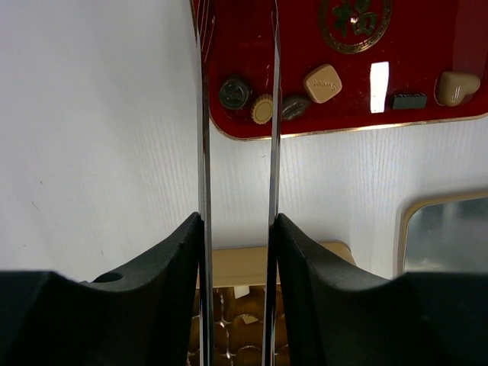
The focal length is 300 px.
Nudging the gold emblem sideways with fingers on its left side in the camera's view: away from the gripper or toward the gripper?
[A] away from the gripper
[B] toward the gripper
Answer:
[A] away from the gripper
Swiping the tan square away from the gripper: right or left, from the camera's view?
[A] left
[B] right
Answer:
[B] right
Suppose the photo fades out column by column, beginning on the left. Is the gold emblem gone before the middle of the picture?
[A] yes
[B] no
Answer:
[B] no
